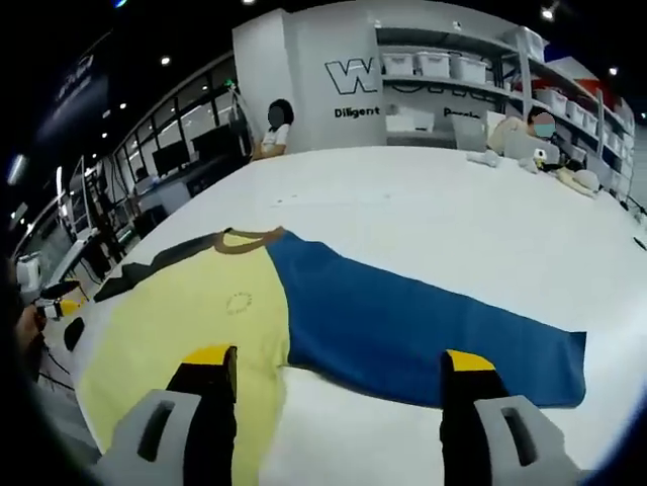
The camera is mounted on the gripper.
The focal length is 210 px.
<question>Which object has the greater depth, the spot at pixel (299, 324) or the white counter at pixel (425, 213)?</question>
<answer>white counter at pixel (425, 213)</answer>
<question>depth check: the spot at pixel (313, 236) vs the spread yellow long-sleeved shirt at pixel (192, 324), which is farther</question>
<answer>spot at pixel (313, 236)</answer>
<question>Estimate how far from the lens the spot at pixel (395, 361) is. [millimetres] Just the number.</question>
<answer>151</answer>
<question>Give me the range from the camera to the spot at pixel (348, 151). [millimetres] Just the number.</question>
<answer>827</answer>
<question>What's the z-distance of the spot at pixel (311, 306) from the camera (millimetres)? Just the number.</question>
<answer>207</answer>
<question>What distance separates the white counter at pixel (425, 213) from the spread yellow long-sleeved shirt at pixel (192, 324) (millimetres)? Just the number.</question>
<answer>375</answer>
